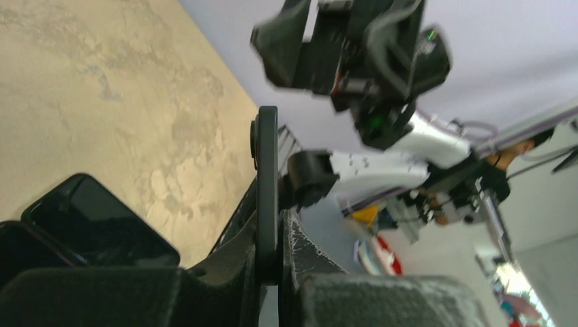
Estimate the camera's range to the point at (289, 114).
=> 79.5 cm
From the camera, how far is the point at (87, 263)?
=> 27.3 cm
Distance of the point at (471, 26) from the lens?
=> 59.5 cm
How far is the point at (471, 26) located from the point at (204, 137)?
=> 57.9 cm
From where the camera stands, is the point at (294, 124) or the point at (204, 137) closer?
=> the point at (204, 137)
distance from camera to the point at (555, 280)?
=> 236.1 cm
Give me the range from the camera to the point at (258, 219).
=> 10.2 cm
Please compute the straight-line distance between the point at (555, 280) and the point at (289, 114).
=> 285.9 cm
